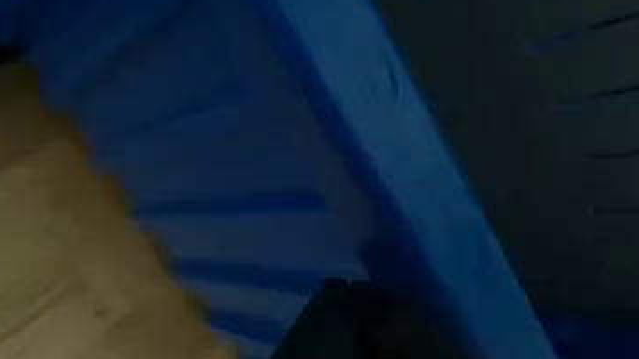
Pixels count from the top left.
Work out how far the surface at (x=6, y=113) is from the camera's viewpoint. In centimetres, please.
25.4cm
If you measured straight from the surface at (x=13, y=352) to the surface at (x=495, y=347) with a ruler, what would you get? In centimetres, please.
22.1cm
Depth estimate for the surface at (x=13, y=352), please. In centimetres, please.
24.2cm
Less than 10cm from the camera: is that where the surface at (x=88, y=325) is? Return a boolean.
False
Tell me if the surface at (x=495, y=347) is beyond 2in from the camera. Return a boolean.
True
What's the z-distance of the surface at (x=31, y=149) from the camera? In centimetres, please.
25.8cm
